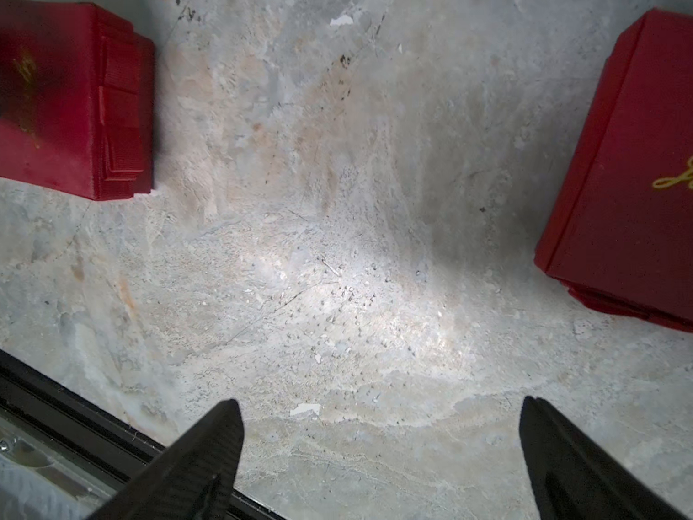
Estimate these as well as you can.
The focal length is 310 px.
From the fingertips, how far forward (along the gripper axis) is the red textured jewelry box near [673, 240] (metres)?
0.030 m
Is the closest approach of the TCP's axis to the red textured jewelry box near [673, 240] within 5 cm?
no
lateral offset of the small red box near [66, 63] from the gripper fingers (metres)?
0.148 m left
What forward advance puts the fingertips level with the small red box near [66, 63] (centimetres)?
10.2 cm
